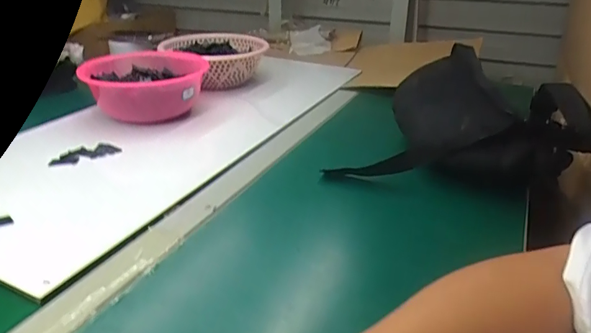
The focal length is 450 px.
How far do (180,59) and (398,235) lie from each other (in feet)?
1.467

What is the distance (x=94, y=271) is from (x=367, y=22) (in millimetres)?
985

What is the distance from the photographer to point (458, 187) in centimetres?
53.4

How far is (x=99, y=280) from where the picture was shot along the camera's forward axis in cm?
39.1

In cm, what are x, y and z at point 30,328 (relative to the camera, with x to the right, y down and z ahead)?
(-19.9, 12.1, 34.0)

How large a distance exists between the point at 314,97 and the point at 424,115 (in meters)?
0.603

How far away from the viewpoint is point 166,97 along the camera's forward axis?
659 millimetres

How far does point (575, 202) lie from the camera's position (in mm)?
563

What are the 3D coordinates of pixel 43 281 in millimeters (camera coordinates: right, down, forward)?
(-213, 97, 384)

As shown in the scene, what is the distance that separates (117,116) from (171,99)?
0.082 metres

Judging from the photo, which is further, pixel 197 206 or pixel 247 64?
pixel 247 64

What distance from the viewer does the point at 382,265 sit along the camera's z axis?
2.029 ft

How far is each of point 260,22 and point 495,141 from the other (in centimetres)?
90.4

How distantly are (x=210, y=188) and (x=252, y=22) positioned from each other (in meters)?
0.867

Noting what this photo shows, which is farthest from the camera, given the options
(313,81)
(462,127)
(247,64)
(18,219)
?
(313,81)

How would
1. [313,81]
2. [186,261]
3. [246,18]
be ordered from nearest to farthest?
[186,261] < [313,81] < [246,18]

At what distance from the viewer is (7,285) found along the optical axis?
0.381 meters

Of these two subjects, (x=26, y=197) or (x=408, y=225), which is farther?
(x=408, y=225)

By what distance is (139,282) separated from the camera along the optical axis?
0.385m

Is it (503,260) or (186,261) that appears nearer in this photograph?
(503,260)

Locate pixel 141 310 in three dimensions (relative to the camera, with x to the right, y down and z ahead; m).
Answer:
(-0.119, 0.111, 0.351)

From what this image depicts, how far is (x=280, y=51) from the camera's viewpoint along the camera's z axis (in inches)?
45.27

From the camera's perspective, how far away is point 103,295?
0.374 metres
